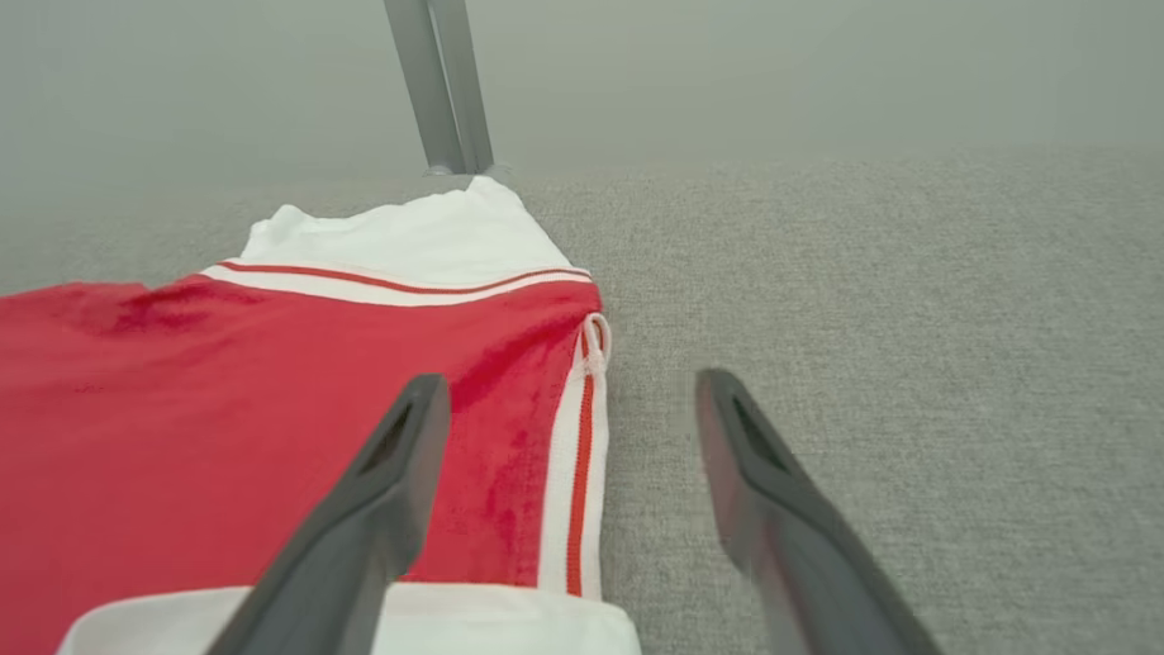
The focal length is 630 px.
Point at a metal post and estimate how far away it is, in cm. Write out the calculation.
Pixel: (428, 27)
Edge pixels: (392, 34), (468, 19)
Apparent size = sqrt((468 - 392)^2 + (34 - 19)^2) = 77 px
True size ≈ 7.6 cm
Depth = focal length * true size / apparent size = 630 * 7.6 / 77 = 62.2 cm
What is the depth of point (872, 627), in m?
0.063
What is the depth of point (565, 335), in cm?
20.8
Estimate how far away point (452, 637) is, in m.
0.131
